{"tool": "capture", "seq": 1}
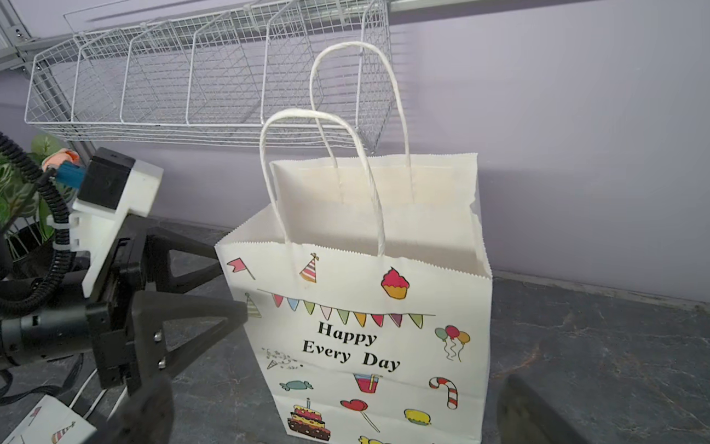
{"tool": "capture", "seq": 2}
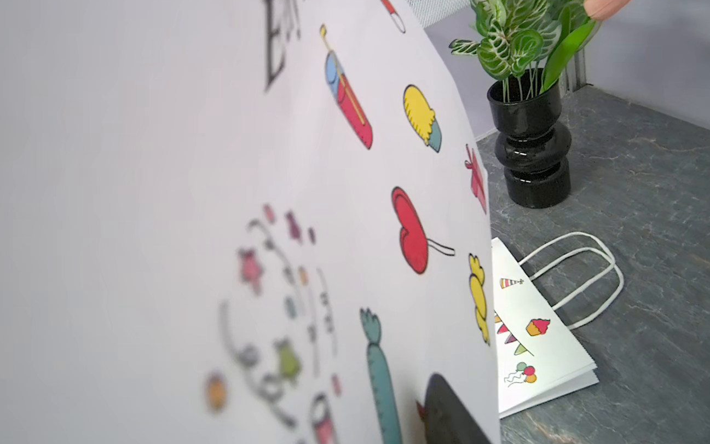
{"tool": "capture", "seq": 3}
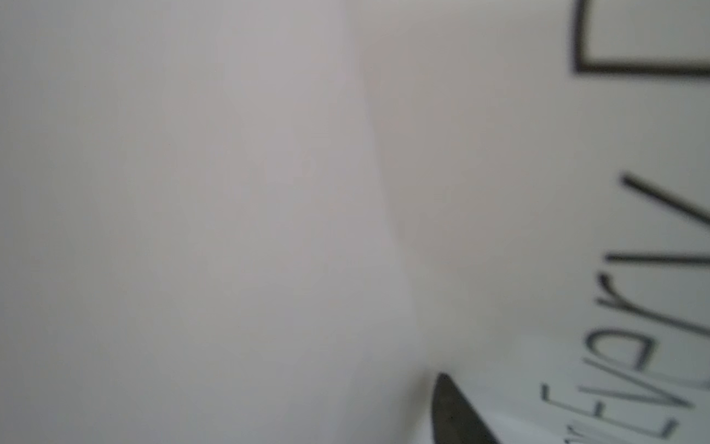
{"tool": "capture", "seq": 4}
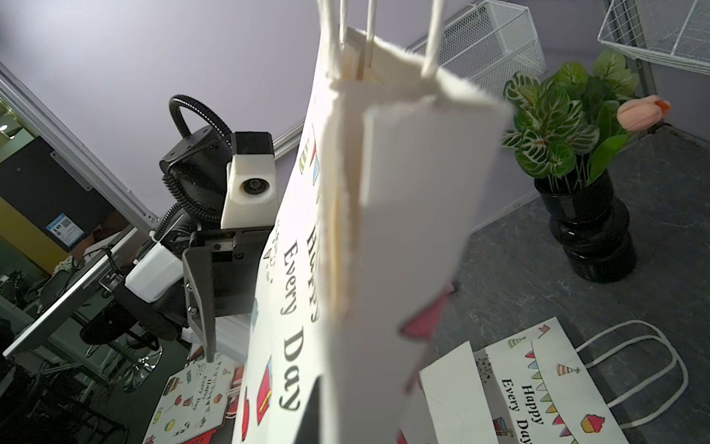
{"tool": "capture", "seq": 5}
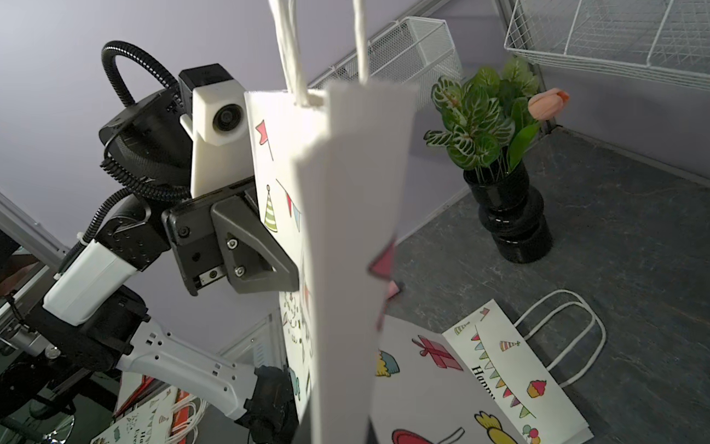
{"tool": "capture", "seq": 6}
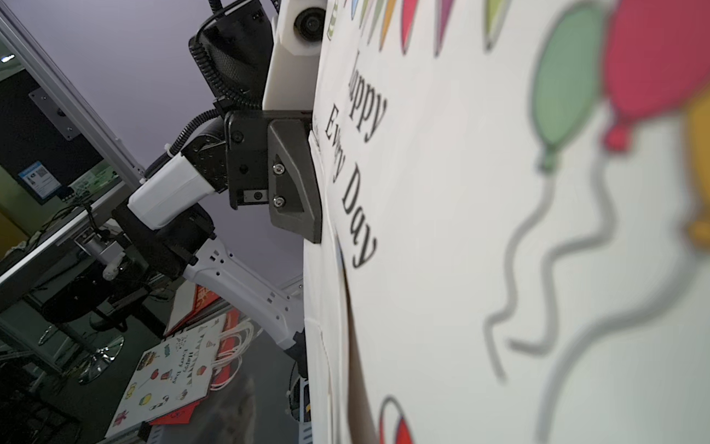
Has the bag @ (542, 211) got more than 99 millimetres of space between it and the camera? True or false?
false
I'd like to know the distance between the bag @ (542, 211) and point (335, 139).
about 91 millimetres
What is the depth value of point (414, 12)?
about 66 millimetres
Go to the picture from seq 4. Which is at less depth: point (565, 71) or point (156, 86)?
point (565, 71)
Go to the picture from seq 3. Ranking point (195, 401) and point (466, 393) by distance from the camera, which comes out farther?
point (466, 393)
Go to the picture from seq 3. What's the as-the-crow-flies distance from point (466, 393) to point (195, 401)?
about 70 millimetres
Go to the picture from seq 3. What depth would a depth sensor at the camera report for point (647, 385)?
about 84 millimetres
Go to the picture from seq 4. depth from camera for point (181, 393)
about 999 millimetres
